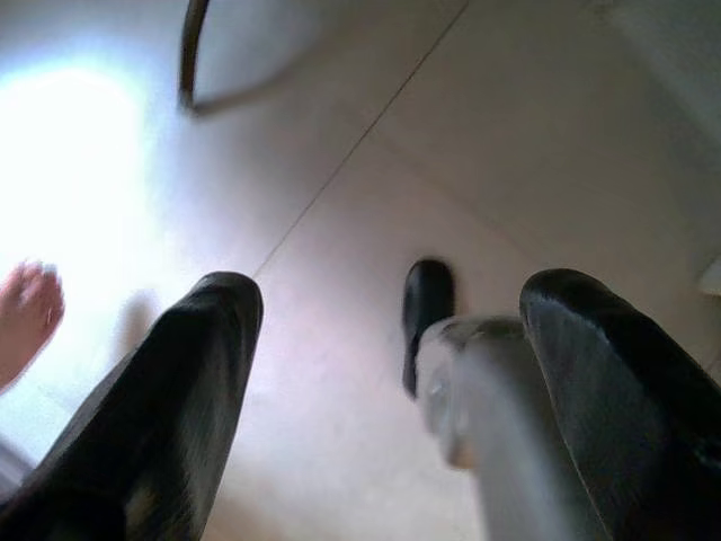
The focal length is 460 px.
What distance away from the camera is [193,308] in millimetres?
78

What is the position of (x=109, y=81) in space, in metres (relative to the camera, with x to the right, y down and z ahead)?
(-0.365, -0.262, 0.655)

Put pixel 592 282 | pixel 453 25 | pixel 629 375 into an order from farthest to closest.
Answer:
pixel 453 25, pixel 592 282, pixel 629 375

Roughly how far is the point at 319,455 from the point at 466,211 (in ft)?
1.342

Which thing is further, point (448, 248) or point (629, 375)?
point (448, 248)

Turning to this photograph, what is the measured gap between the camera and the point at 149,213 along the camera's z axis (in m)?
0.665

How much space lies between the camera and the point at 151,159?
2.162ft

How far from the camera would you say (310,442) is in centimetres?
66.3

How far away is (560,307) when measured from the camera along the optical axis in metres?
0.086

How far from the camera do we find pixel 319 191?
2.119 ft

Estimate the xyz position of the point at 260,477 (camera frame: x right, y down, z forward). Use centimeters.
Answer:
(-15.2, 31.3, 67.0)

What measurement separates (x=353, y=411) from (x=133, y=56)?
23.35 inches

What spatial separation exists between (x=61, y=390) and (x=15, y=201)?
0.960 ft

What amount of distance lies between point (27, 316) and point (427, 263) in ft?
1.624

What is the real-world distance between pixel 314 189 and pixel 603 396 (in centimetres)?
59.8

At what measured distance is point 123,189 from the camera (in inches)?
26.24

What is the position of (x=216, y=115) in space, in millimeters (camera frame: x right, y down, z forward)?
(-208, -210, 646)

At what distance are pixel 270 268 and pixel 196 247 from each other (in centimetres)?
11.3

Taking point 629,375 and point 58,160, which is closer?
point 629,375

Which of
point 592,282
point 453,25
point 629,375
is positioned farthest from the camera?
point 453,25

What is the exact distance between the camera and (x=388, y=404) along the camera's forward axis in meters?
0.653

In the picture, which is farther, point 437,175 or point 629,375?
point 437,175

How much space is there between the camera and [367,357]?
65.2 cm
